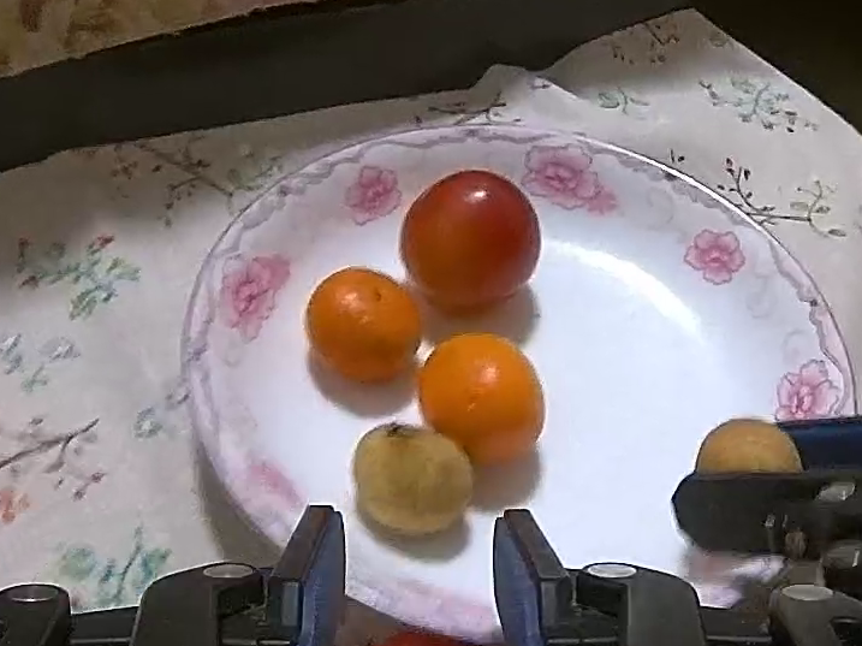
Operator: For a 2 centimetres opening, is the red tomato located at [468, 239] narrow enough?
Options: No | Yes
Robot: No
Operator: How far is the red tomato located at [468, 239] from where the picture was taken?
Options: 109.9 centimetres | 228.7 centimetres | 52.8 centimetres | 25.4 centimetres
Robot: 25.4 centimetres
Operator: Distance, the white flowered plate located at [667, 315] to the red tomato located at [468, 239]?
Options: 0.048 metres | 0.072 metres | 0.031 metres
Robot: 0.072 metres
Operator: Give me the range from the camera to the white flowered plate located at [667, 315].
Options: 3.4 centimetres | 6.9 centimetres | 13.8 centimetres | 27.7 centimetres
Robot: 27.7 centimetres
